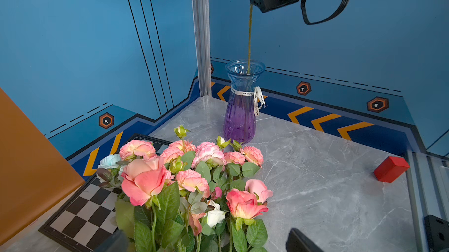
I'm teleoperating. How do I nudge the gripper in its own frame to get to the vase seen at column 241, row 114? Right by 9.7 cm, down by 5.5 cm and forward by 40.0 cm.
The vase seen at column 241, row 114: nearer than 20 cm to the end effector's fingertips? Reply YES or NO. NO.
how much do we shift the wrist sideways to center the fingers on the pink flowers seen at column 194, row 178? Left by 2.5 cm.
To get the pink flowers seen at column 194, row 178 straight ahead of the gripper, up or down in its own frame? Down.
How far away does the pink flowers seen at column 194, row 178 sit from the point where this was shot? About 29.4 cm.
